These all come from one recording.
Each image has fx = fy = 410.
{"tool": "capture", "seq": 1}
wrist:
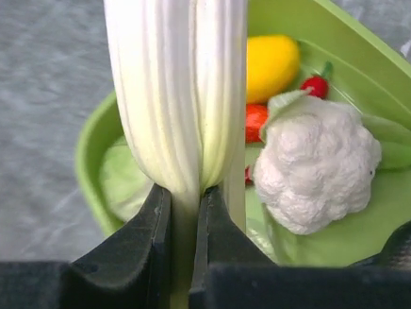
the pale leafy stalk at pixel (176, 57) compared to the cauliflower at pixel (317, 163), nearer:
the pale leafy stalk
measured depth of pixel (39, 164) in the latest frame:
18.7 inches
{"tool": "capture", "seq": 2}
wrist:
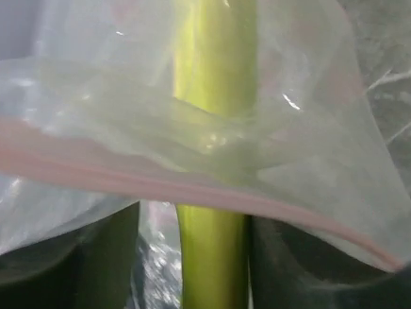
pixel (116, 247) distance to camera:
4.5 inches
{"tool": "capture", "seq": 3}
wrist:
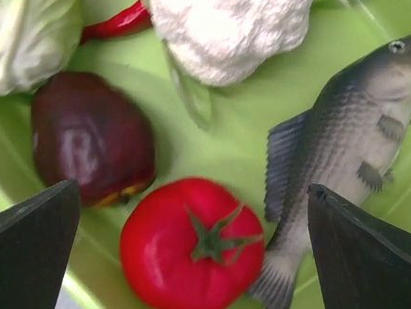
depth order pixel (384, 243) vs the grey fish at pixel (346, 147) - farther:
the grey fish at pixel (346, 147)
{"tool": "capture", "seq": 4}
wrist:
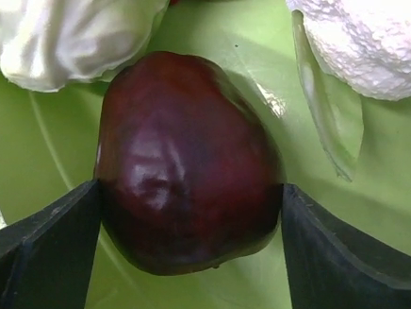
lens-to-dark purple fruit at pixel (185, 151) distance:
5.1 inches
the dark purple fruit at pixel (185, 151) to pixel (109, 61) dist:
1.9 inches
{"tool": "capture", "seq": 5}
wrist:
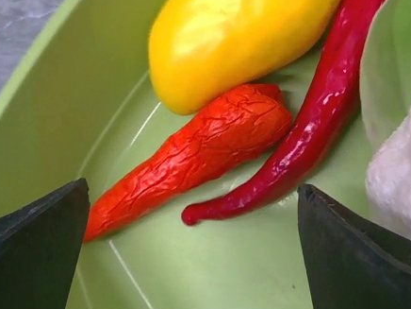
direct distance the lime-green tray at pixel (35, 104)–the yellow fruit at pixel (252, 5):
4.7 inches
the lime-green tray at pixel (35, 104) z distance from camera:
8.2 inches
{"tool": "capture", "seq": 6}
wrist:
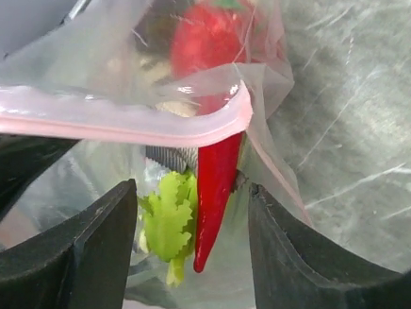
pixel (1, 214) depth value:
5.9 inches
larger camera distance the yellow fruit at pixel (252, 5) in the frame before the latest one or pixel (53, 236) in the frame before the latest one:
the yellow fruit at pixel (252, 5) in the frame before the latest one
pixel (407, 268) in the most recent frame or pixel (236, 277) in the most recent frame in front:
pixel (407, 268) in the most recent frame
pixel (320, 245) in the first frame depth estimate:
14.9 inches
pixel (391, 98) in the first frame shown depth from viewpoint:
14.0 inches
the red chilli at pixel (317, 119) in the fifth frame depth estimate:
7.5 inches
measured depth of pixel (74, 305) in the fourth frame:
4.6 inches
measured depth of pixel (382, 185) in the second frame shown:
8.8 inches
